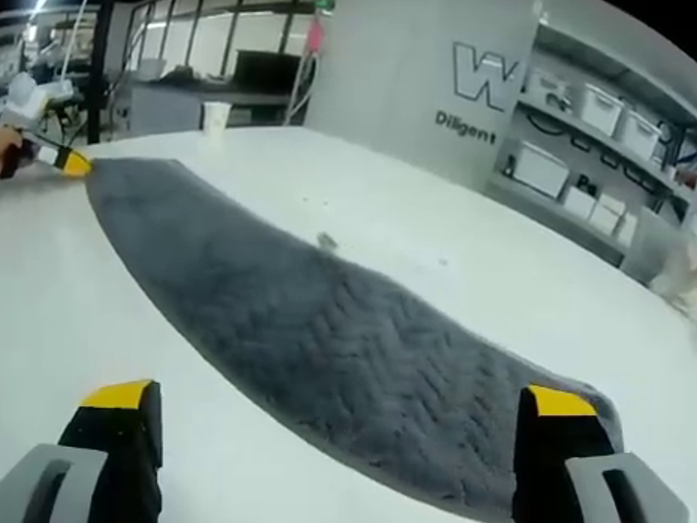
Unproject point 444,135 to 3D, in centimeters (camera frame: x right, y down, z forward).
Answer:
(81.9, -104.3, 242.1)

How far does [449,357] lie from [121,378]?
0.830ft

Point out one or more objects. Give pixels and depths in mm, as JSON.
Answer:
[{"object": "grey towel", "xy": [283, 322], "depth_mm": 244}]

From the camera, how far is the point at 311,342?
232 millimetres

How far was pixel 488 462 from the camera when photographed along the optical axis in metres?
0.17

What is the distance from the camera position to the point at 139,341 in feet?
0.61

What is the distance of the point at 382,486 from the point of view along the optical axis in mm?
154

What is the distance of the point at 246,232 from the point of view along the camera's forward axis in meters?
0.34

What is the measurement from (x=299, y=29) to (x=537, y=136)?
297.2cm

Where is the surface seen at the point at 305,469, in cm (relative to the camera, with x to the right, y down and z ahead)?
(-2.2, 12.0, 15.3)

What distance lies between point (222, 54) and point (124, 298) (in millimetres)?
4918

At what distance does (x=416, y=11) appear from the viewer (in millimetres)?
2011

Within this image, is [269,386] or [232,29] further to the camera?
[232,29]

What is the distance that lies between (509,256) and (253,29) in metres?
4.48

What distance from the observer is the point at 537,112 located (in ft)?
6.47

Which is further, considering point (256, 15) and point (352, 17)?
point (256, 15)

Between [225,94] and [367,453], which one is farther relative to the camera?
[225,94]

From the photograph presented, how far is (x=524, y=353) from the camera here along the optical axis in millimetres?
296
